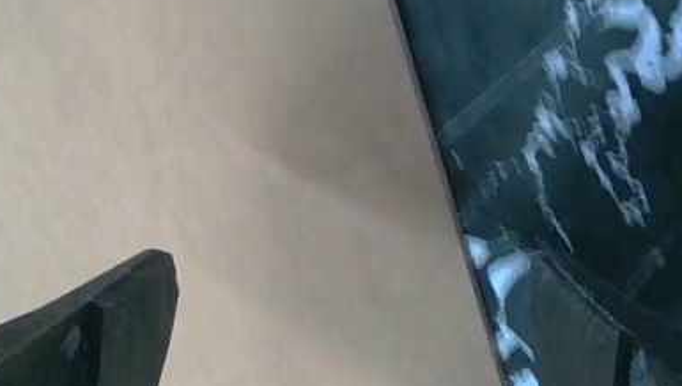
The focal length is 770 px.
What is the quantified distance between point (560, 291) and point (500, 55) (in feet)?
0.14

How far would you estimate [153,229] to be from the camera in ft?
0.70

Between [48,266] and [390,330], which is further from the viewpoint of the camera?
[48,266]

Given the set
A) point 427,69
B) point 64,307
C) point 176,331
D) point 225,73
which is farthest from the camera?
point 176,331

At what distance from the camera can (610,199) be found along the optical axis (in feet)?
0.45

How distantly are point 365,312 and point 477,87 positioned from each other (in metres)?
0.07

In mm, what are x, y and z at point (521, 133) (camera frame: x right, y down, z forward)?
(34, -11, 141)

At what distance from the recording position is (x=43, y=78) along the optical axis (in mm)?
213

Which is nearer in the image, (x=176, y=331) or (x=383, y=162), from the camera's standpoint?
(x=383, y=162)

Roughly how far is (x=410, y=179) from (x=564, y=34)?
1.75 inches

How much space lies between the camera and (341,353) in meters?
0.19

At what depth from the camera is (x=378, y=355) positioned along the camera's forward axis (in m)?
0.18

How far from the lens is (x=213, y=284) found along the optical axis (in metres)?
0.21

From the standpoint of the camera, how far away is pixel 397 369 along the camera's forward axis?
18.3 centimetres

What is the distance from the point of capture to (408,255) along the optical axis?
0.547 feet

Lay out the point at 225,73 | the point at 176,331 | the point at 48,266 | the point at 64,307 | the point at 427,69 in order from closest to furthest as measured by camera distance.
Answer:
the point at 64,307
the point at 427,69
the point at 225,73
the point at 176,331
the point at 48,266

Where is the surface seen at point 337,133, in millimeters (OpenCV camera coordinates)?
(0, -13, 164)

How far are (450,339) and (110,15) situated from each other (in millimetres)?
111

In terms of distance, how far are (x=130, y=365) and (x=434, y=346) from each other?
7.3cm

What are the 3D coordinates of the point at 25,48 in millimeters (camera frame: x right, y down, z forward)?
(-85, -39, 212)

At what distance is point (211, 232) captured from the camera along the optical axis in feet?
0.66

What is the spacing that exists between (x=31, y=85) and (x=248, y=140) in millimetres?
76

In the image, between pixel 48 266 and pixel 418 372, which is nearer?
pixel 418 372
